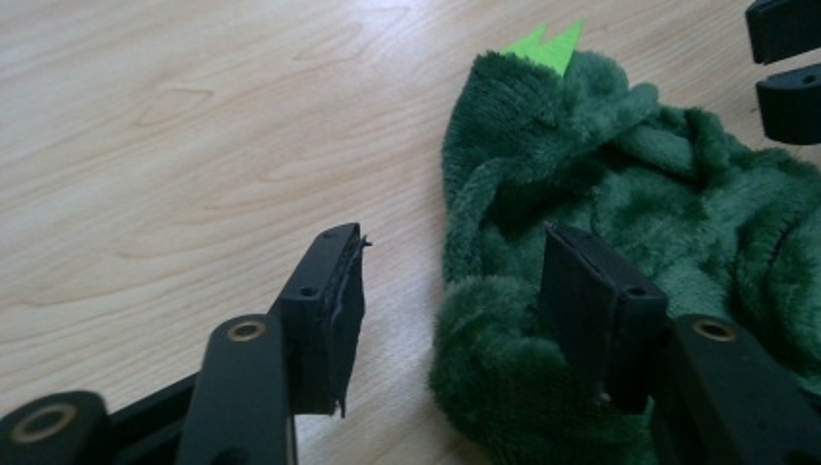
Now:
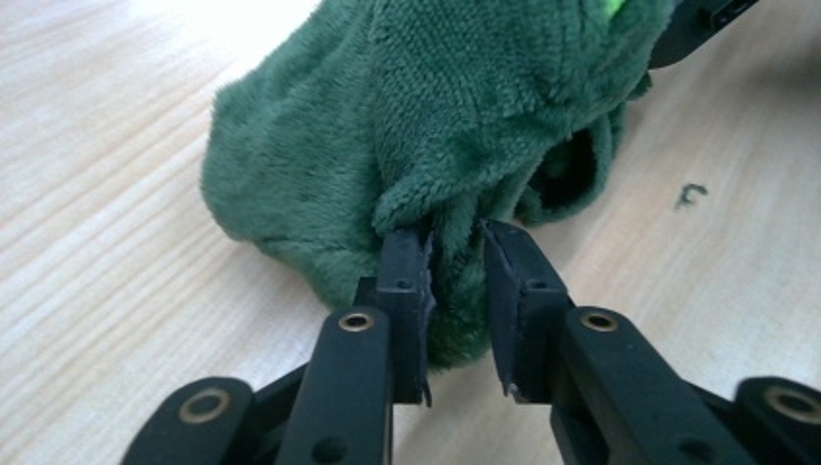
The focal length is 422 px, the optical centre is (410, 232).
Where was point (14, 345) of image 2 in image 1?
out of view
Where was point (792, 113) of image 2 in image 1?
out of view
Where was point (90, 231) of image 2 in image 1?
out of view
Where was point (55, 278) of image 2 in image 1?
out of view
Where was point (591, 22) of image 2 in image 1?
moved
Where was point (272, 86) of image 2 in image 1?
moved
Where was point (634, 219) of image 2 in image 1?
out of view
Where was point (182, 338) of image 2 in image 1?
out of view
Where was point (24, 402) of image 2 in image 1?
out of view
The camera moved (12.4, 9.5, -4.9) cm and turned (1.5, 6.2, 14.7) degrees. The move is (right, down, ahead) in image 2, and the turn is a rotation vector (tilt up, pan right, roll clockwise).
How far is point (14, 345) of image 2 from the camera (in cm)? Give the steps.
Match in image 1: out of view, so can't triangulate
Depth by eye ≈ 13.5 cm
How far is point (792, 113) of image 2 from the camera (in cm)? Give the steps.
Match in image 1: out of view, so can't triangulate
Depth by eye ≈ 18.4 cm
